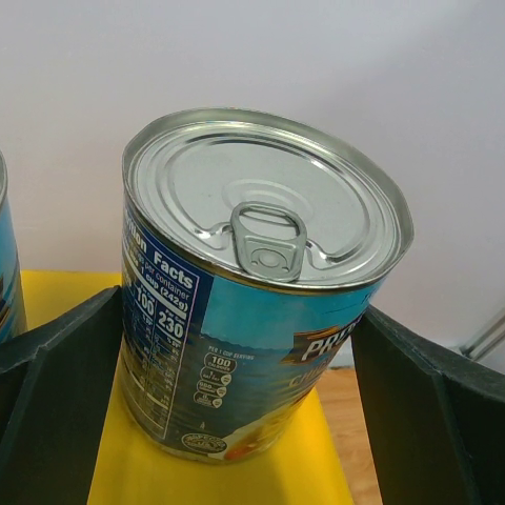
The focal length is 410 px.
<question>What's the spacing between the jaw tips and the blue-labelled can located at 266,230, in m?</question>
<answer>0.051 metres</answer>
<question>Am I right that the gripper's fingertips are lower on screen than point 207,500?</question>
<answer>no</answer>
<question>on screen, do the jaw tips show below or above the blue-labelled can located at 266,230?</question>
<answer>below</answer>
